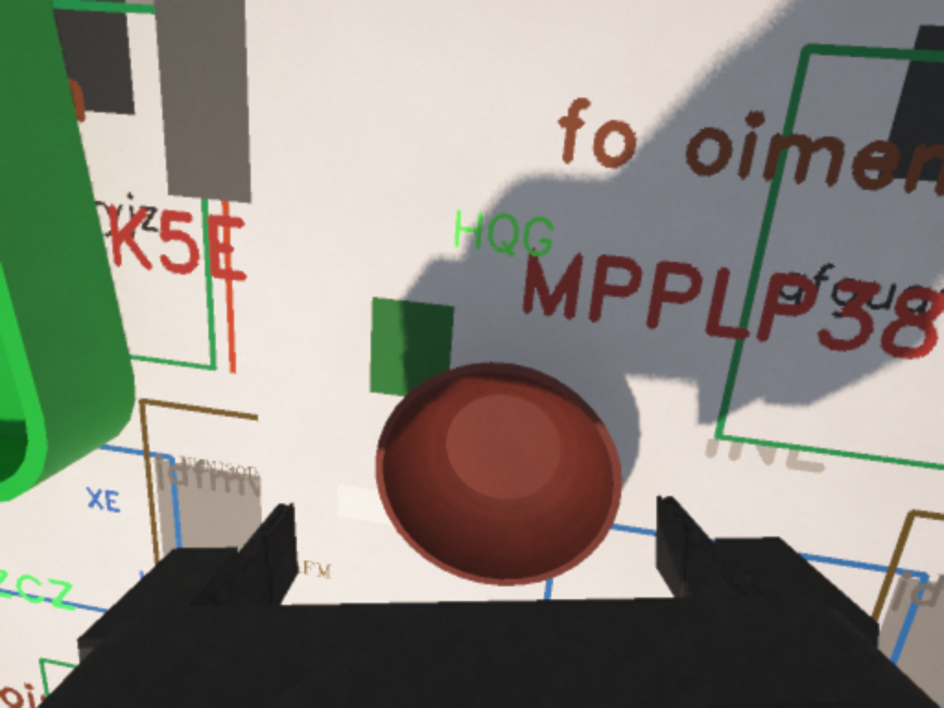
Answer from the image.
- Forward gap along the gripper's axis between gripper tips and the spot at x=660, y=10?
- 1.8 inches
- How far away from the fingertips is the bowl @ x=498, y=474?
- 3.0 inches
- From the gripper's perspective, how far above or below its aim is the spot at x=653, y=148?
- 4.5 inches up
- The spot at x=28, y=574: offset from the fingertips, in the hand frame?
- 9.0 inches to the left, 3.2 inches down, 5.1 inches forward
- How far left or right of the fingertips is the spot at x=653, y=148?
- 2.4 inches to the right
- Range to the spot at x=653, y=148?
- 8.2 inches
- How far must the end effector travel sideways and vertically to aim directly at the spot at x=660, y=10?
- 2.3 inches to the right, 6.2 inches up
